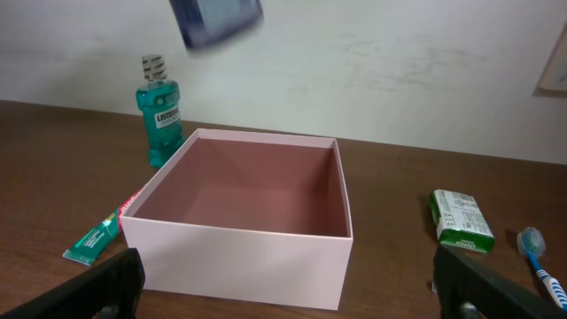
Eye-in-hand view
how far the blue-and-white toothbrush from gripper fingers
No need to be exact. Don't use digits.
Three hundred eighty-five millimetres.
